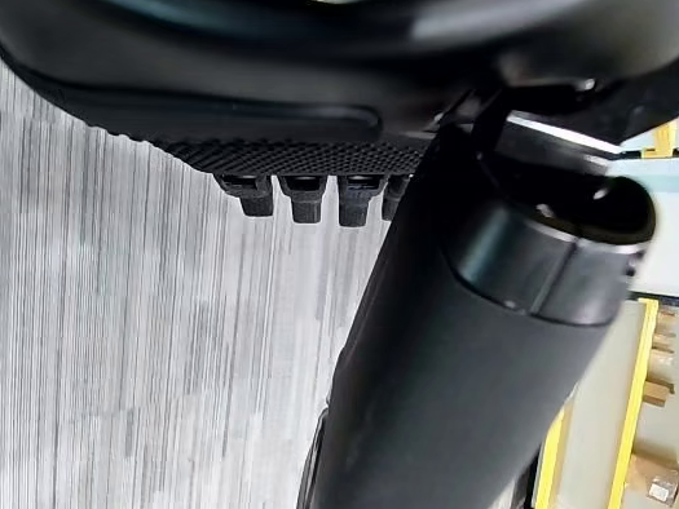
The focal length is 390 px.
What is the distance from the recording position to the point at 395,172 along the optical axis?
0.120 metres

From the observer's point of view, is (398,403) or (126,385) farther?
(126,385)

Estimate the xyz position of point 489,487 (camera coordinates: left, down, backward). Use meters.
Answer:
(-0.026, 0.041, -0.069)

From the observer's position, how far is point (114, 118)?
61 millimetres

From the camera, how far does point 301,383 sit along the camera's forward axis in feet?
3.324

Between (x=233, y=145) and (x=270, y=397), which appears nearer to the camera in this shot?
(x=233, y=145)

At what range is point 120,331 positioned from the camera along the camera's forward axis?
655 mm

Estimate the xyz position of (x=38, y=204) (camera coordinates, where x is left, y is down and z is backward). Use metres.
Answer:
(0.419, -0.069, -0.545)

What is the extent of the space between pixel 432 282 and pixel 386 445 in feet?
0.101

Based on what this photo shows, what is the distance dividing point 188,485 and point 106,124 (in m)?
0.922

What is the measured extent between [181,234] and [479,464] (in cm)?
71.5

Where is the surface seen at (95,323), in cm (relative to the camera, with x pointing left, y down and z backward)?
(38.6, 11.0, -62.3)

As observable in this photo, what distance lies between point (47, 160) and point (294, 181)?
549 millimetres

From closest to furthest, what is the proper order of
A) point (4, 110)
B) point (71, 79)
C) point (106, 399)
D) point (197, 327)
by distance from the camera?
point (71, 79)
point (4, 110)
point (106, 399)
point (197, 327)

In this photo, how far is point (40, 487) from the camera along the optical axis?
1.969 ft

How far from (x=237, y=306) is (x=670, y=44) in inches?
32.61

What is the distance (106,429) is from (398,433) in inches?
30.13

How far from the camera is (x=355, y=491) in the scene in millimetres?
73

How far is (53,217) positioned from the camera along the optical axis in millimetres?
561

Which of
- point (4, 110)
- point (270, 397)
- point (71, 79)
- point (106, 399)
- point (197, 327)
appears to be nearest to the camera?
point (71, 79)

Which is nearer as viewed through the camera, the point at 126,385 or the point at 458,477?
the point at 458,477

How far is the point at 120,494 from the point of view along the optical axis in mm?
697

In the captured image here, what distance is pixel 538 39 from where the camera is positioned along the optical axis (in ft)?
0.157
